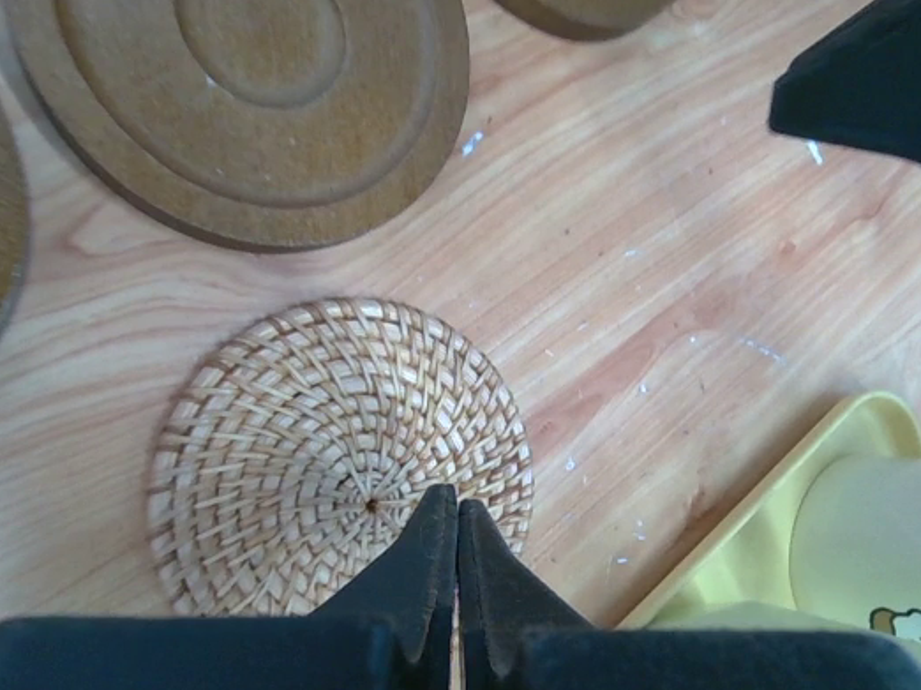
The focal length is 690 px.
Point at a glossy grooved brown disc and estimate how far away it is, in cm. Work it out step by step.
Position in the image: (258, 117)
Edge pixels: (55, 119), (461, 119)
Size in pixels = 461 - 55 = 406 px
True size: about 9.8 cm
Depth = focal length * true size / size in pixels = 690 * 9.8 / 406 = 16.7 cm
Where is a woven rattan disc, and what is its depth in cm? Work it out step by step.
Position in the image: (309, 435)
Edge pixels: (148, 503), (513, 399)
Size in pixels = sqrt((513 - 148)^2 + (503 - 399)^2) = 380 px
True size: about 10.3 cm
Depth = focal length * true size / size in pixels = 690 * 10.3 / 380 = 18.7 cm
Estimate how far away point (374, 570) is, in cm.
9.7
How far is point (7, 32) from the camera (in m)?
0.147
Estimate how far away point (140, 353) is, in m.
0.162
